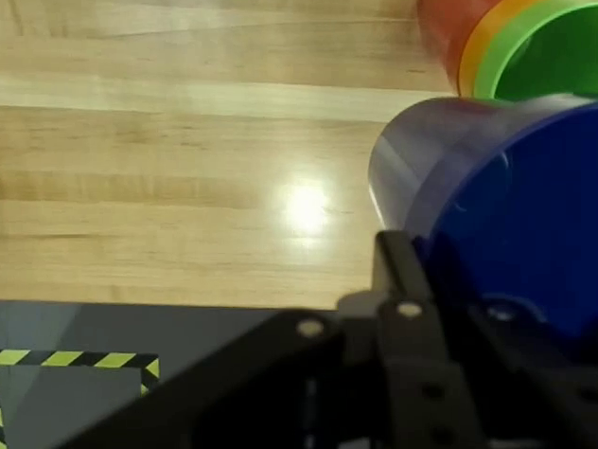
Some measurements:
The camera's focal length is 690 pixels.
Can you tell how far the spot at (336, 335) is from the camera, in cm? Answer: Roughly 12.1 cm
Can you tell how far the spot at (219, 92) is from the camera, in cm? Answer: Roughly 51.6 cm
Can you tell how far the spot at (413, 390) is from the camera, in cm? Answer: Roughly 9.8 cm
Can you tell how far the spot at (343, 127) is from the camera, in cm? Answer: Roughly 53.5 cm
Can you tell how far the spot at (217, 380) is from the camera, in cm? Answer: Roughly 10.6 cm
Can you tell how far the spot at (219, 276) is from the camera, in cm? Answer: Roughly 59.2 cm
